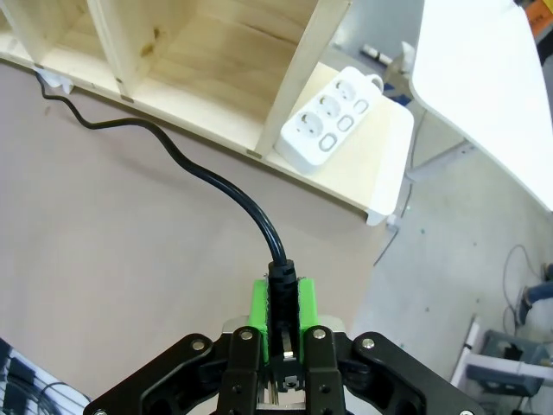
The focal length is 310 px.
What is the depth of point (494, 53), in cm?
72.7
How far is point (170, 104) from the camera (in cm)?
36.9
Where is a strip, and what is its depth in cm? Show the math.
Position in the image: (333, 124)
Edge pixels: (311, 98), (349, 134)
Size in pixels = √((349 - 311)² + (134 - 98)²) = 52 px
Actual size ≈ 7.1 cm
Distance from the camera = focal length · actual size / size in pixels = 310 · 7.1 / 52 = 42.3 cm
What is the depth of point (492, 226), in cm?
169.0
